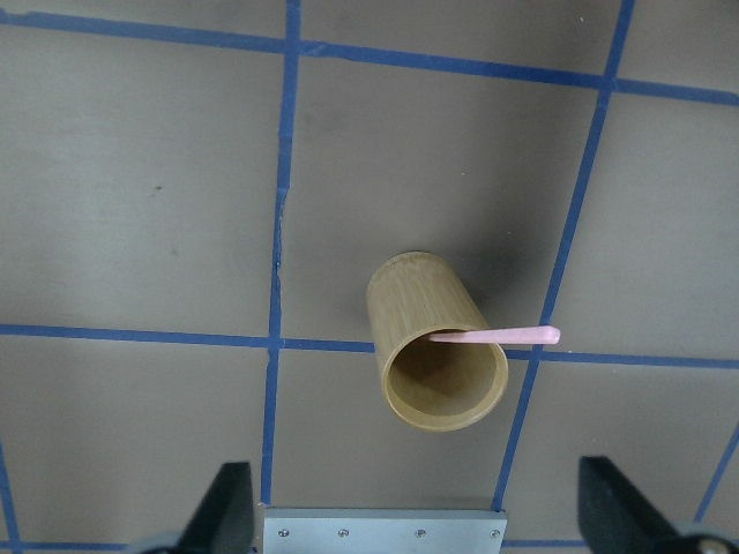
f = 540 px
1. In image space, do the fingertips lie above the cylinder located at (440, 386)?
No
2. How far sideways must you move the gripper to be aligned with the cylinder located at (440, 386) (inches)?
Right 1.4 in
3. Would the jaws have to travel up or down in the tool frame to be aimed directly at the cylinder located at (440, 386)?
Down
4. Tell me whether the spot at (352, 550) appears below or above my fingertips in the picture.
Below
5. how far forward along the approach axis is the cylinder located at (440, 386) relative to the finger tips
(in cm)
About 21.6 cm
